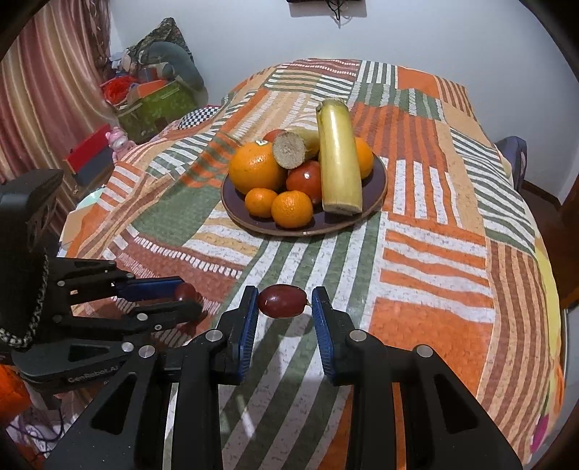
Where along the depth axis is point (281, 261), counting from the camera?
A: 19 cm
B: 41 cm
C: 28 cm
A: 19 cm

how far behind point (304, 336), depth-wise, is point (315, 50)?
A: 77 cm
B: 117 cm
A: 77 cm

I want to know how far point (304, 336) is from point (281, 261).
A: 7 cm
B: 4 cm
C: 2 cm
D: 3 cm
A: 7 cm

